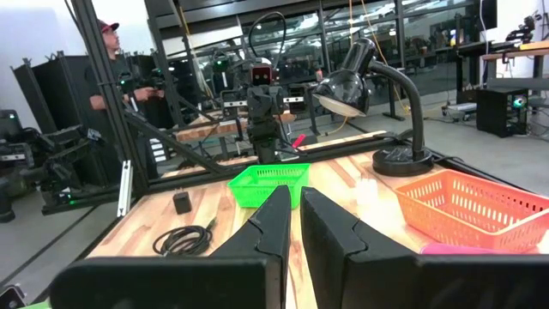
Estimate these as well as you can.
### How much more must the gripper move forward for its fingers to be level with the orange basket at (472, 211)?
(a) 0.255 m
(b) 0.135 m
a

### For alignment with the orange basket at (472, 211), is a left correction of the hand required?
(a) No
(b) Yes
a

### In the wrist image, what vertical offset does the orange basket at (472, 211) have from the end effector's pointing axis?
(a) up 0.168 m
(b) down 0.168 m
b

